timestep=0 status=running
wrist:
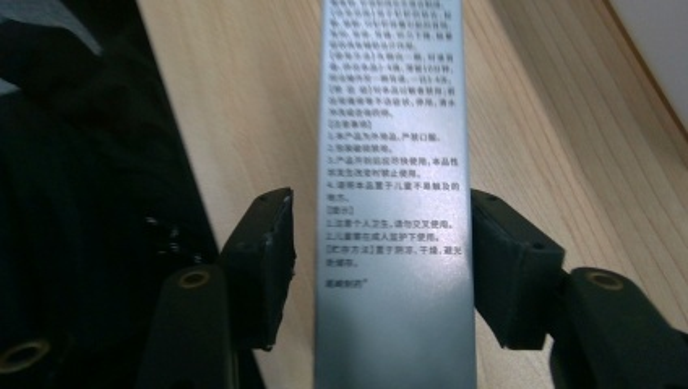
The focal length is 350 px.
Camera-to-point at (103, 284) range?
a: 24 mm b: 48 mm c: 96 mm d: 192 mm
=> d
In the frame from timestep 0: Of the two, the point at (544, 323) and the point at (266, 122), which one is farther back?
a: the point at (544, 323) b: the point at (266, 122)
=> b
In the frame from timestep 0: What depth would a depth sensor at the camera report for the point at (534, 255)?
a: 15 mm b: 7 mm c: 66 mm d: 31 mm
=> c
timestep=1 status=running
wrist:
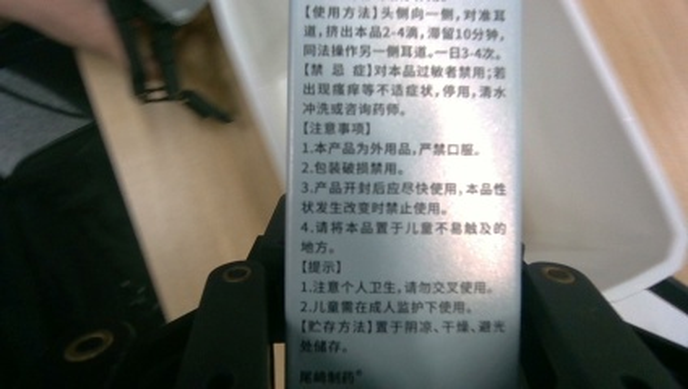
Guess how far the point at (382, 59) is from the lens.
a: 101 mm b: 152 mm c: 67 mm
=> c
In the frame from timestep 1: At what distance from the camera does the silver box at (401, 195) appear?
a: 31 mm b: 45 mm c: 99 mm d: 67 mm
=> d
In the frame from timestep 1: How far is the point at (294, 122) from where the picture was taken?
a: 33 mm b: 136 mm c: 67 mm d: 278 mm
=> c
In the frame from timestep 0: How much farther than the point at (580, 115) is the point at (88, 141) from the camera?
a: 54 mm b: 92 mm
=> a
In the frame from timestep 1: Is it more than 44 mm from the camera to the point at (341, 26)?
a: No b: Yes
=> b
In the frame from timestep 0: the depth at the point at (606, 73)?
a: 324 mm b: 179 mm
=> b
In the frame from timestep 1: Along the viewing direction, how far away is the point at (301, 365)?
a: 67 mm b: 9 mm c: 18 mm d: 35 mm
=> a
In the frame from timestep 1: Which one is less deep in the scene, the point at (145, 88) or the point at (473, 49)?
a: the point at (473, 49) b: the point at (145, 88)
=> a
